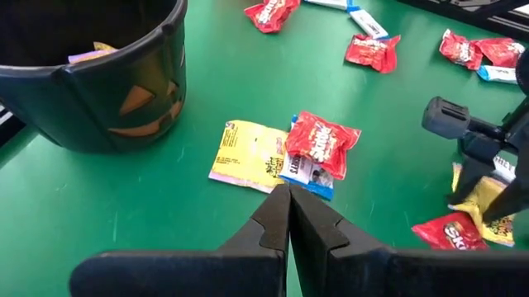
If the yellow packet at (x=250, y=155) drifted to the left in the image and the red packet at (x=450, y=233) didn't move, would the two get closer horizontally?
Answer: no
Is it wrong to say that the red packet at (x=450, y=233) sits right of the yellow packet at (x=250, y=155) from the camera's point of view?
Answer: no
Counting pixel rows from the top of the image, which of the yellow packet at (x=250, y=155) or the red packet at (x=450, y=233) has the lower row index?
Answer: the yellow packet
